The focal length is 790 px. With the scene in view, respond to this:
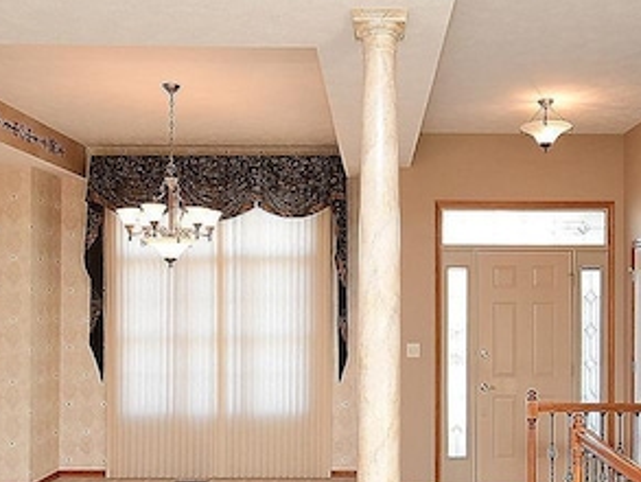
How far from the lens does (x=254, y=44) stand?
3.60m

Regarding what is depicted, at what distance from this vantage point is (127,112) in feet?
20.4

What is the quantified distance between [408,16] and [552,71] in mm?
2092

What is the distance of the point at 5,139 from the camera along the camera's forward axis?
19.6 feet

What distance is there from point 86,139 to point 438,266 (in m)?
3.31

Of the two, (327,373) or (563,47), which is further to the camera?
(327,373)

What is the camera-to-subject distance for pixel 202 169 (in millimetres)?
7420

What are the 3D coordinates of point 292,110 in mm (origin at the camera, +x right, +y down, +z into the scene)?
(-201, -964, 6025)

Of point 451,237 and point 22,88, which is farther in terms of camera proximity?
point 451,237

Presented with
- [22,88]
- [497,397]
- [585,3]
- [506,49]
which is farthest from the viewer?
[497,397]

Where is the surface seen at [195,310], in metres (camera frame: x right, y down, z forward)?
(-1.15, 0.65, 7.44)

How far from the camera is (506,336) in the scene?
678cm

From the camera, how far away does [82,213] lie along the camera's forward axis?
768 cm

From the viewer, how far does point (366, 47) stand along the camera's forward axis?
3236 millimetres

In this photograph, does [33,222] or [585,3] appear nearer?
[585,3]

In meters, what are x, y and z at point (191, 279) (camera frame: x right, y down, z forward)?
(-1.19, 0.37, 7.46)

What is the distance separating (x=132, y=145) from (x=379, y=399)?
499 centimetres

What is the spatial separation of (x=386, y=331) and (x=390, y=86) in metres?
0.99

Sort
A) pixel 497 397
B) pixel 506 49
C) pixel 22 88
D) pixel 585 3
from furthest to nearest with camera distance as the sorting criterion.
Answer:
pixel 497 397
pixel 22 88
pixel 506 49
pixel 585 3

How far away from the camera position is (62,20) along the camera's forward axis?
3.39 m

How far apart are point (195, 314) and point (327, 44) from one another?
170 inches

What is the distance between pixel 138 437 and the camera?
7390 mm

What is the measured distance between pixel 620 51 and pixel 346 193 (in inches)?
126
